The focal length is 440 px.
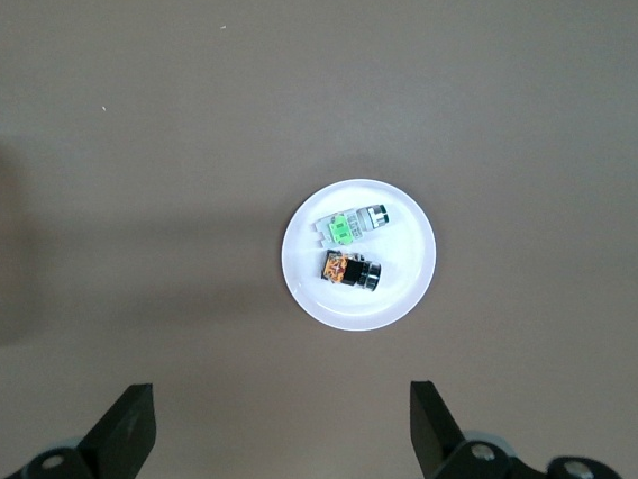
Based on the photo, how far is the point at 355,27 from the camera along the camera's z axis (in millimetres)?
491

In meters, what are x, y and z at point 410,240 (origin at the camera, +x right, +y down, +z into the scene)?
(0.111, 0.001, 0.529)

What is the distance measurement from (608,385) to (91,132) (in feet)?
2.377

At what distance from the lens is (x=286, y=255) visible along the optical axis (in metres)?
0.519

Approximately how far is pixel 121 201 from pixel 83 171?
5.6 cm

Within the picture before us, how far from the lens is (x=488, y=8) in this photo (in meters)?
0.494

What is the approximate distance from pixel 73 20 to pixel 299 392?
0.516 meters

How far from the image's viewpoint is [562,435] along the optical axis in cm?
58.8

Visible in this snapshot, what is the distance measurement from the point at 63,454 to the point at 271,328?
442 mm

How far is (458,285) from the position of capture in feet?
1.796

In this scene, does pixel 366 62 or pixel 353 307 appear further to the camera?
pixel 353 307

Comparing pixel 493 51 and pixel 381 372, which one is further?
pixel 381 372

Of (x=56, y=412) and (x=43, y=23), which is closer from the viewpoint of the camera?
(x=43, y=23)

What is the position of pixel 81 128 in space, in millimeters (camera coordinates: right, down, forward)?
(-276, -129, 495)

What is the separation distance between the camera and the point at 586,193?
0.536 m

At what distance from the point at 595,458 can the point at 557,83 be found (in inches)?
19.53

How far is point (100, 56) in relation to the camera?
1.583ft

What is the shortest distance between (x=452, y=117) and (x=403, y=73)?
77mm

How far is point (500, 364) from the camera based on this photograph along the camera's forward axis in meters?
0.567

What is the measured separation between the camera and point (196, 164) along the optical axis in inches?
19.98

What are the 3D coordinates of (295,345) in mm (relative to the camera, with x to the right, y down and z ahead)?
(-29, 134, 550)
